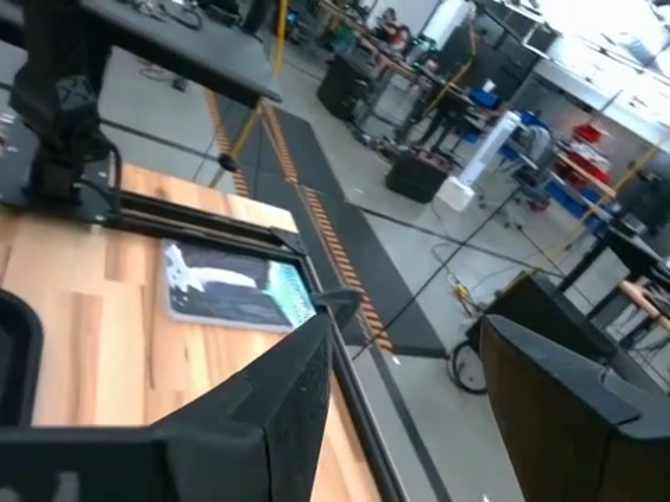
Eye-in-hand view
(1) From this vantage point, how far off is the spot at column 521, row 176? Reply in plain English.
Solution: Depth: 4.84 metres.
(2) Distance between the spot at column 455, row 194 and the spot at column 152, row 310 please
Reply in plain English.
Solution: ~4.13 metres
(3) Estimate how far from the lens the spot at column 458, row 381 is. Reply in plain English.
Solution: Its depth is about 2.22 metres.
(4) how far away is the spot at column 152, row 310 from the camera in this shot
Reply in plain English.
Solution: It's about 0.56 metres away.
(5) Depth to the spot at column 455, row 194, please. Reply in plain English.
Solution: About 4.39 metres.
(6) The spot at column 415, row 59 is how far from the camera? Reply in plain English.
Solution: Somewhere near 4.62 metres.
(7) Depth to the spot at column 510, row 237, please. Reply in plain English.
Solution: Approximately 4.68 metres.
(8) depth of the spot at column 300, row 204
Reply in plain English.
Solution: 2.84 metres or so.
